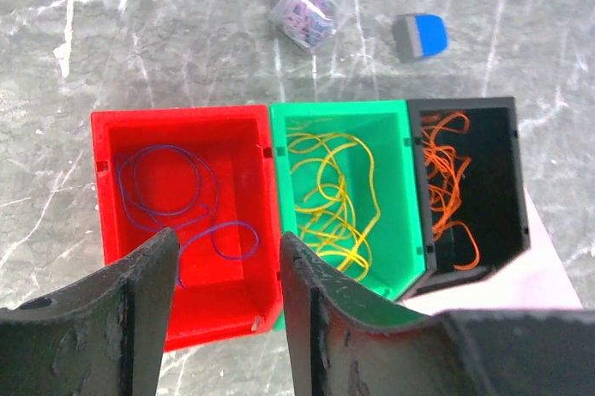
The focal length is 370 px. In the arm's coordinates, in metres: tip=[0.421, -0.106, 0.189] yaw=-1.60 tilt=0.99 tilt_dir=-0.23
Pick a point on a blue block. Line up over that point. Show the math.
Blue block: at (421, 33)
Spot straight below the gripper: (174, 227)
Gap right in the picture ~ 0.241 m
Gap up in the picture ~ 0.199 m
Picture right, in the arm's axes = (cos(yaw), sin(yaw)) = (cos(-1.60), sin(-1.60)) = (-0.029, -1.000)
Picture up, in the arm's axes = (-sin(yaw), cos(yaw)) = (1.000, -0.029)
Move = gap right * picture right + gap up * picture up = 0.241 * (-0.029, -1.000) + 0.199 * (1.000, -0.029) = (0.192, -0.247) m
New position = tip + move = (0.421, -0.106) + (0.192, -0.247) = (0.613, -0.353) m
Distance to move = sqrt(0.192**2 + (-0.247)**2) = 0.313 m
Lined up before moving (within 0.02 m)? 0.313 >= 0.02, so no
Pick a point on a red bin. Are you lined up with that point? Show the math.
Red bin: at (138, 131)
Spot straight below the gripper: (174, 227)
Gap right in the picture ~ -0.035 m
Gap up in the picture ~ 0.066 m
Picture right, in the arm's axes = (cos(yaw), sin(yaw)) = (cos(-1.60), sin(-1.60)) = (-0.029, -1.000)
Picture up, in the arm's axes = (-sin(yaw), cos(yaw)) = (1.000, -0.029)
Move = gap right * picture right + gap up * picture up = -0.035 * (-0.029, -1.000) + 0.066 * (1.000, -0.029) = (0.067, 0.033) m
New position = tip + move = (0.421, -0.106) + (0.067, 0.033) = (0.488, -0.073) m
Distance to move = sqrt(0.067**2 + 0.033**2) = 0.075 m
Lined up (within 0.02 m)? 0.075 >= 0.02, so no
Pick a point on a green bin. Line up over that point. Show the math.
Green bin: at (387, 126)
Spot straight below the gripper: (174, 227)
Gap right in the picture ~ 0.165 m
Gap up in the picture ~ 0.086 m
Picture right, in the arm's axes = (cos(yaw), sin(yaw)) = (cos(-1.60), sin(-1.60)) = (-0.029, -1.000)
Picture up, in the arm's axes = (-sin(yaw), cos(yaw)) = (1.000, -0.029)
Move = gap right * picture right + gap up * picture up = 0.165 * (-0.029, -1.000) + 0.086 * (1.000, -0.029) = (0.081, -0.167) m
New position = tip + move = (0.421, -0.106) + (0.081, -0.167) = (0.502, -0.273) m
Distance to move = sqrt(0.081**2 + (-0.167)**2) = 0.186 m
Lined up before moving (within 0.02 m)? 0.186 >= 0.02, so no
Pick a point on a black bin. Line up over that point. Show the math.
Black bin: at (502, 147)
Spot straight below the gripper: (174, 227)
Gap right in the picture ~ 0.289 m
Gap up in the picture ~ 0.076 m
Picture right, in the arm's axes = (cos(yaw), sin(yaw)) = (cos(-1.60), sin(-1.60)) = (-0.029, -1.000)
Picture up, in the arm's axes = (-sin(yaw), cos(yaw)) = (1.000, -0.029)
Move = gap right * picture right + gap up * picture up = 0.289 * (-0.029, -1.000) + 0.076 * (1.000, -0.029) = (0.068, -0.291) m
New position = tip + move = (0.421, -0.106) + (0.068, -0.291) = (0.489, -0.397) m
Distance to move = sqrt(0.068**2 + (-0.291)**2) = 0.299 m
Lined up before moving (within 0.02 m)? 0.299 >= 0.02, so no
